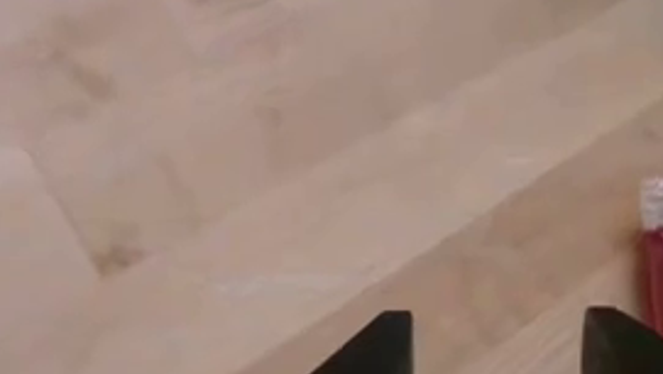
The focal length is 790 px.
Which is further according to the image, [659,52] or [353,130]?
[659,52]

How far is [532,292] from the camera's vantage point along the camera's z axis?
303 mm

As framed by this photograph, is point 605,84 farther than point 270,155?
Yes

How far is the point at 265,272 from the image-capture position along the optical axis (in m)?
0.264

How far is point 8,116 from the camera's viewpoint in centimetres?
23.7

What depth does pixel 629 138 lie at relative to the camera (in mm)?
325

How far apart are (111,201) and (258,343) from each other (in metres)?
0.064

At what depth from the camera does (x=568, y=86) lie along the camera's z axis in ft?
1.029

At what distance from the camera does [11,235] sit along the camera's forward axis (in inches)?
9.30

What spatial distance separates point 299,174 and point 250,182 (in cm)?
1.7

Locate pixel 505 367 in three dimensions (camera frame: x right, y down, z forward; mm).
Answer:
(67, 70, 297)

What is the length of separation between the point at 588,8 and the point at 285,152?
14.6 cm

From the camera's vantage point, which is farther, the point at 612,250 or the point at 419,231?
the point at 612,250

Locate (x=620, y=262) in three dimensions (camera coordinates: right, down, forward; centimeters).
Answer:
(12.2, 3.2, 32.0)

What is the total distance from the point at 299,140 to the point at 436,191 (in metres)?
0.055

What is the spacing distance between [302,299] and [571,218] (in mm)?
118

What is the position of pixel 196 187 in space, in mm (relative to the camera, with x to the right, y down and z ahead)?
(-41, 0, 256)

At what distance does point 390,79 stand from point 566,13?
8.7 cm

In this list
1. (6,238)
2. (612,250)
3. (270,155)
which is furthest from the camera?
(612,250)

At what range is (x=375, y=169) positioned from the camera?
0.280 m

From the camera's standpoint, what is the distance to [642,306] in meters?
0.324

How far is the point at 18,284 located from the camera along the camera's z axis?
0.236m

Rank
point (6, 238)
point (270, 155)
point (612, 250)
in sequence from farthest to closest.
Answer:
point (612, 250), point (270, 155), point (6, 238)
